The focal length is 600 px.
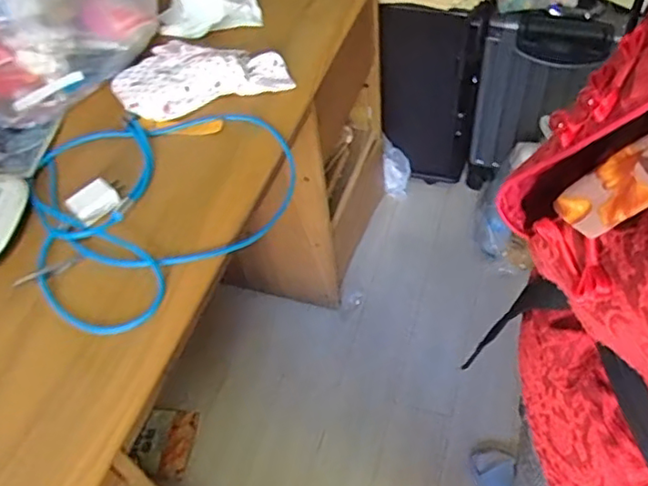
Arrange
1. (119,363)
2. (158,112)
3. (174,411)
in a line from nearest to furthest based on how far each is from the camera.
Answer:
1. (119,363)
2. (158,112)
3. (174,411)

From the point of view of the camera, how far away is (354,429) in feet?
4.35

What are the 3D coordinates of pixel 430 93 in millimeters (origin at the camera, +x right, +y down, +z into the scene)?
(263, -372, 1487)

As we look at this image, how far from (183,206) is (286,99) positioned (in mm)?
214

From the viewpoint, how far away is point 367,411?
135.1 cm

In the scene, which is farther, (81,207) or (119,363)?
(81,207)

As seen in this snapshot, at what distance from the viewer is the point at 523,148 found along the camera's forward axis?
143.7cm

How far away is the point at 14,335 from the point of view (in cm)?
61.5

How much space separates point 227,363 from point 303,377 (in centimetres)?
18.0

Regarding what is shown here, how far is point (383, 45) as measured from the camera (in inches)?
52.96

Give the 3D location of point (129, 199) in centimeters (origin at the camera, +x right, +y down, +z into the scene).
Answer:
(-21.8, -4.9, 69.8)

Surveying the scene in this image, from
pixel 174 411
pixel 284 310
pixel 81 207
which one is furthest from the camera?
pixel 284 310

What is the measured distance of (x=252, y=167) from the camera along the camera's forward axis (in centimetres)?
75.7

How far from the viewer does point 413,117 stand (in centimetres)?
153.9

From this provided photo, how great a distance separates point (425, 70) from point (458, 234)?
0.45m

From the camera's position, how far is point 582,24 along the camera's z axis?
1294 millimetres

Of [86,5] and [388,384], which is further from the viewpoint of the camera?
[388,384]

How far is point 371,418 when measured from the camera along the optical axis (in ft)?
4.39

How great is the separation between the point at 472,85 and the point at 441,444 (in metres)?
0.86

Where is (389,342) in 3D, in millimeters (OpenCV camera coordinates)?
(158, 241, 1454)

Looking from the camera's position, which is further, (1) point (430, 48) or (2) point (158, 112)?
(1) point (430, 48)

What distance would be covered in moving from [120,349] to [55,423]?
8.3cm

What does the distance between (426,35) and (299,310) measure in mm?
715
